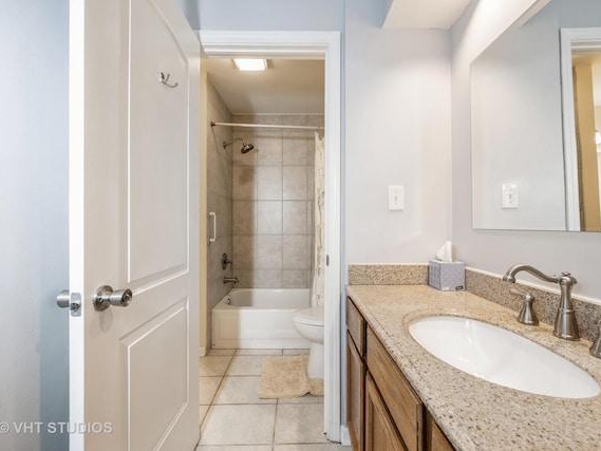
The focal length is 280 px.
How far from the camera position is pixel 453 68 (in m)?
1.42

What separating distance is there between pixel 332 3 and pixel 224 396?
237 centimetres

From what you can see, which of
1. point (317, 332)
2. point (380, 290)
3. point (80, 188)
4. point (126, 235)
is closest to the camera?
point (80, 188)

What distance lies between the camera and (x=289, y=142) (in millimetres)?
3381

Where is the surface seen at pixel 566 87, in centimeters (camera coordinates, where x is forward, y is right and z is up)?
(83, 78, 41)

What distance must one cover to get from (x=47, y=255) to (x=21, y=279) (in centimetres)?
9

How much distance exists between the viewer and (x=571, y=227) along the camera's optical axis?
82cm

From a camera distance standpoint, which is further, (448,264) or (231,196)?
(231,196)

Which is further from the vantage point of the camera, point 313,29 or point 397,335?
point 313,29

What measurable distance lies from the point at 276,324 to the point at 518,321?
6.56 feet

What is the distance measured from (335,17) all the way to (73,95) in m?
1.31

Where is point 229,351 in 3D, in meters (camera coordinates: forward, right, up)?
(2.49, -0.62, -1.11)

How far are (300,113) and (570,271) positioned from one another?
3.02 m

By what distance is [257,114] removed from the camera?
3.36m

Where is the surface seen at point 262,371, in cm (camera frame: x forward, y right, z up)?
(211, -28, -109)

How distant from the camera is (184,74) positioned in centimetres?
127

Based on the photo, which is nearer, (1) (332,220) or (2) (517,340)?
(2) (517,340)

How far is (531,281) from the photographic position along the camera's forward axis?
0.96 meters

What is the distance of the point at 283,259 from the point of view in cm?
337

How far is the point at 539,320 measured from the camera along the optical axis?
0.88 meters

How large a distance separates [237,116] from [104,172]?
2.85 m

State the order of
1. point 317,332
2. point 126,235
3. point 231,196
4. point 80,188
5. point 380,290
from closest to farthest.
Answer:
point 80,188 < point 126,235 < point 380,290 < point 317,332 < point 231,196

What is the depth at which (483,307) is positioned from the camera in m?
1.03
